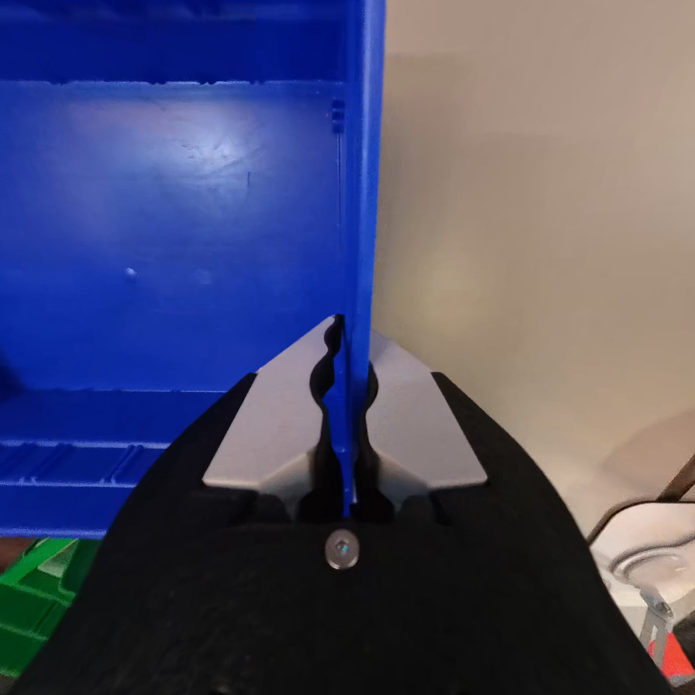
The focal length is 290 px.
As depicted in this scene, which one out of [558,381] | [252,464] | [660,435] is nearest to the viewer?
[252,464]

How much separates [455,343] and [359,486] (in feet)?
0.455

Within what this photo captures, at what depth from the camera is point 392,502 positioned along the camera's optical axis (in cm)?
7.3

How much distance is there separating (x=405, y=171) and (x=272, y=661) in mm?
185

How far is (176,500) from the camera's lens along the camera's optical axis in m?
0.060

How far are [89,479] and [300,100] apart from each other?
22.6 centimetres

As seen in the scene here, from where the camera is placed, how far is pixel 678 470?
0.270m

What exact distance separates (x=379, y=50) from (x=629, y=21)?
155mm

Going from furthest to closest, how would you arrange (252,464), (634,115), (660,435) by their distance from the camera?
1. (660,435)
2. (634,115)
3. (252,464)

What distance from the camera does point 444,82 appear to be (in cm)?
13.9

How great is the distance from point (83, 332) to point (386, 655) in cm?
25.0

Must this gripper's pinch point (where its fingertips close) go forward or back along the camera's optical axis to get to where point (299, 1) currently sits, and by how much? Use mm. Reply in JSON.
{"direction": "back", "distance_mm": 50}

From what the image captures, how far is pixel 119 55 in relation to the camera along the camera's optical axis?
0.124 meters

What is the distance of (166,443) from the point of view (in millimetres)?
182

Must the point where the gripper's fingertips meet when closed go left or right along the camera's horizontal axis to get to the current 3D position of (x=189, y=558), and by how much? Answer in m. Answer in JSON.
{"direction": "left", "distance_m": 0.026}

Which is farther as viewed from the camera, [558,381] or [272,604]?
[558,381]

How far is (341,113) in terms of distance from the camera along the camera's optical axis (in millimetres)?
138

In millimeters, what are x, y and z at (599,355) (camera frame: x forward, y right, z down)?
(211, 183, 6)

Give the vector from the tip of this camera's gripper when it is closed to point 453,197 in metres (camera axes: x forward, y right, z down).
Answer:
(0.011, 0.060, -0.069)

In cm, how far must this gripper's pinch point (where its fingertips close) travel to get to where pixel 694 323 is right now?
24.0

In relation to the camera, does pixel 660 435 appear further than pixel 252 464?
Yes

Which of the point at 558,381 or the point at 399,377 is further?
the point at 558,381

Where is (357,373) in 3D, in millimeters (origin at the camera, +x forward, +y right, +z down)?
(96, 3, 9)

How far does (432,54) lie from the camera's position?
0.134m

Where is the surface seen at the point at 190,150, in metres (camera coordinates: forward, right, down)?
(0.148, -0.080, -0.100)

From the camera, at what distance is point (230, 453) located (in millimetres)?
70

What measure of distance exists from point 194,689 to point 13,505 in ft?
0.644
